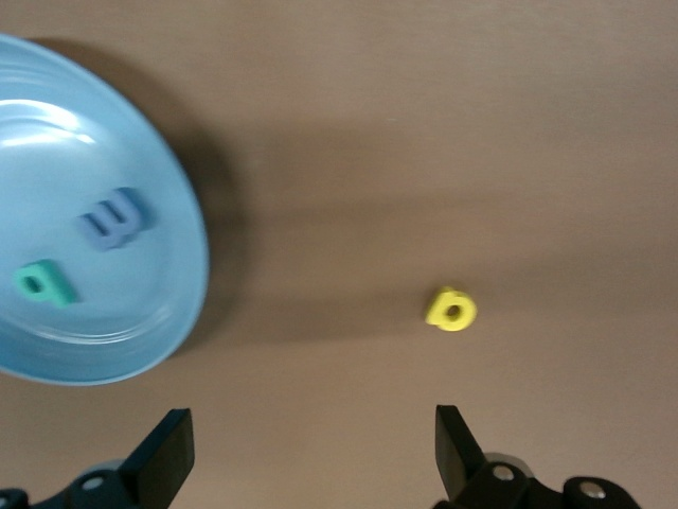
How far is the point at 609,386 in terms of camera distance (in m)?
0.268

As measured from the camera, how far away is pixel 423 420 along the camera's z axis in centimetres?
28.8

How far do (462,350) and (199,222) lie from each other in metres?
0.177

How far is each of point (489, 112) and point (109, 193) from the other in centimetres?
20.9

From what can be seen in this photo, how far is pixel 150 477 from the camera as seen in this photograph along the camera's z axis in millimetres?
118

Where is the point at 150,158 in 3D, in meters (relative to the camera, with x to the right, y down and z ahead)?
(-0.101, -0.053, 0.216)

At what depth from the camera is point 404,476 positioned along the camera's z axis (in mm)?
310

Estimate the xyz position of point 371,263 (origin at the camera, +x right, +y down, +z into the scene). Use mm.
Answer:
(17, 3, 242)

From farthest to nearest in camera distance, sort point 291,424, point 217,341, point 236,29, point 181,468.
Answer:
point 291,424, point 217,341, point 236,29, point 181,468

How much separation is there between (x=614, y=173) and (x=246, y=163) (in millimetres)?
196

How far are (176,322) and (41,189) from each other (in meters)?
0.106

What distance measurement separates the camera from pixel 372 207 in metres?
0.229

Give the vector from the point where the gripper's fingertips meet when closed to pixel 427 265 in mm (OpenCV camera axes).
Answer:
(60, -58, 77)

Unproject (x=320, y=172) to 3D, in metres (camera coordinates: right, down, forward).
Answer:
(-0.012, -0.047, 0.223)

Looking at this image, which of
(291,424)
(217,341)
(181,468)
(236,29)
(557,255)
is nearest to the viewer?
(181,468)

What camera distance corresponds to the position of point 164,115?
215 millimetres

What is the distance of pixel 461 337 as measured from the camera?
25.9 cm

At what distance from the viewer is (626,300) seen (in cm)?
24.3

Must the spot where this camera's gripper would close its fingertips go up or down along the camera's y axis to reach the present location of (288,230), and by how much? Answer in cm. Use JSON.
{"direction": "up", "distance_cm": 7.9}

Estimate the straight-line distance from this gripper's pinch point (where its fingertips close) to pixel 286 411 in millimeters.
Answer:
138

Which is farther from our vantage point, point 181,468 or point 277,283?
point 277,283

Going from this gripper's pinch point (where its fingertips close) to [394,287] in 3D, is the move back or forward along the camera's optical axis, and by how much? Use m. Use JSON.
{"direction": "forward", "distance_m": 0.084}

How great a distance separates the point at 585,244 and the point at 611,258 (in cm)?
1.9

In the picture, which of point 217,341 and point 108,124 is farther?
point 217,341

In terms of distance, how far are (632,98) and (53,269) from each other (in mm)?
334

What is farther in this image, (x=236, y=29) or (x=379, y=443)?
(x=379, y=443)

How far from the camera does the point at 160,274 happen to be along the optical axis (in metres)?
0.245
